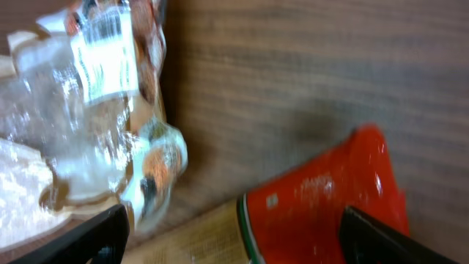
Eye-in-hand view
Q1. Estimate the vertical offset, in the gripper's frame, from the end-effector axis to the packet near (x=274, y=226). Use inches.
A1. 0.3 in down

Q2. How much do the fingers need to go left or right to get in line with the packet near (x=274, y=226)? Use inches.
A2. 0.7 in right

